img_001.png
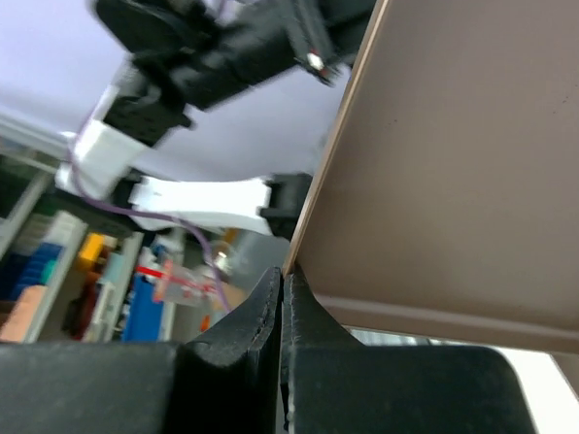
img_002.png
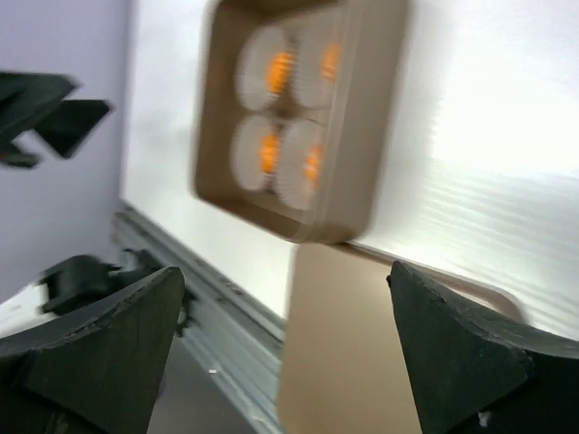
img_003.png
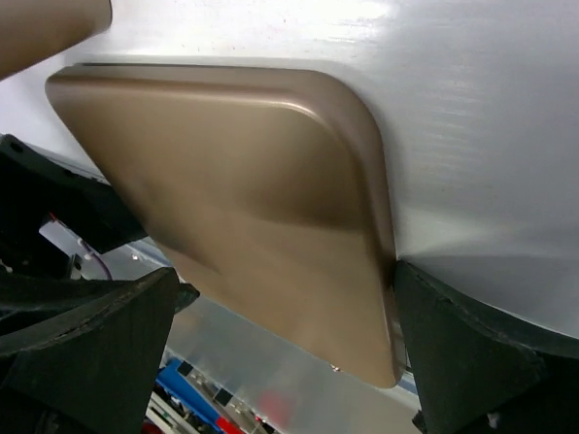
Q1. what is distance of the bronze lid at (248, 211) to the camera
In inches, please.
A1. Approx. 6.0 inches

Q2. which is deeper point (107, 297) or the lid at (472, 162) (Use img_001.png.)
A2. Point (107, 297)

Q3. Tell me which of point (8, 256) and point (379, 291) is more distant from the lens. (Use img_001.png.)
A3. Point (8, 256)

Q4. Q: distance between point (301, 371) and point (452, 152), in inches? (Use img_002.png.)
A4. Approx. 8.9 inches

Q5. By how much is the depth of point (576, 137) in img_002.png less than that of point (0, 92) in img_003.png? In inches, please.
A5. 3.7 inches

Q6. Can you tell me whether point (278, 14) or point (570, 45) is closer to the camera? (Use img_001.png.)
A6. Point (570, 45)

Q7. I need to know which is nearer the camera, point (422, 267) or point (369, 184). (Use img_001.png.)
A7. Point (369, 184)

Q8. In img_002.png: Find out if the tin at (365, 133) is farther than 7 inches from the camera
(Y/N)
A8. Y

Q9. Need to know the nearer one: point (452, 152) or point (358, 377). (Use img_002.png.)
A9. Point (452, 152)

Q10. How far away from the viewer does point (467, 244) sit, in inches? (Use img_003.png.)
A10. Approx. 4.4 inches

